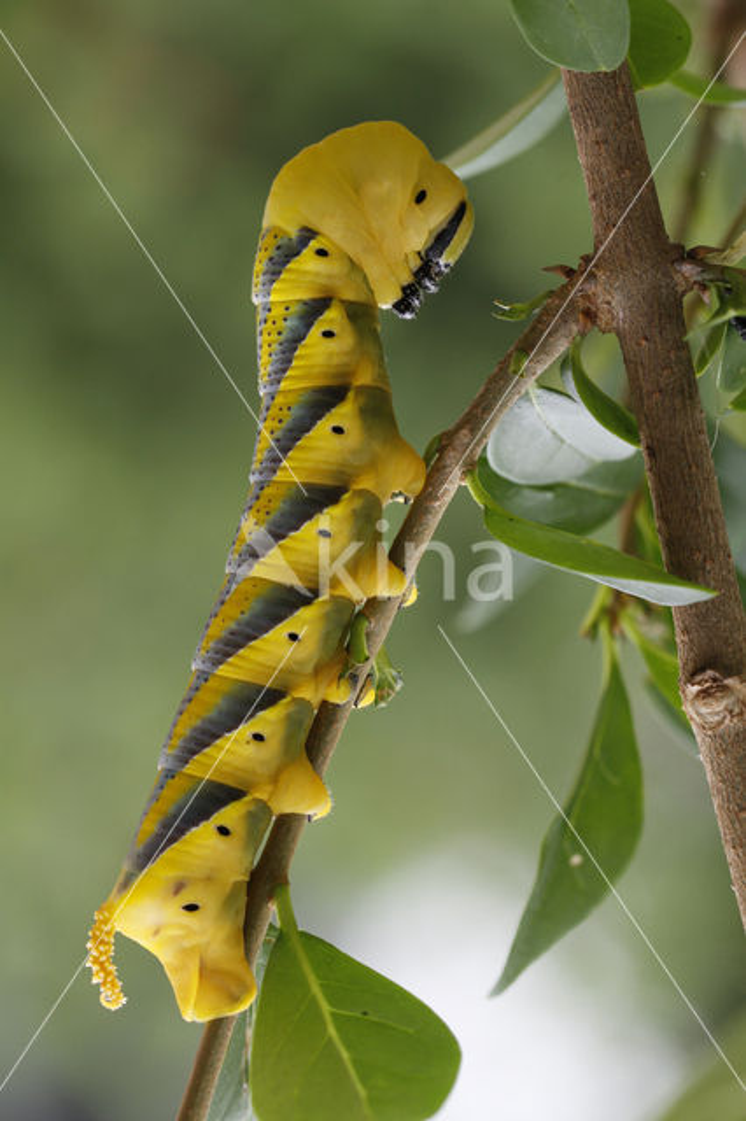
(1) how long is the green leaf at (587, 832) actually, not in the image
(in inches) Digits only.
Solution: 1.7
(2) camera to the green leaf at (587, 832) distance pls
(in inches) Digits only.
Solution: 7.7
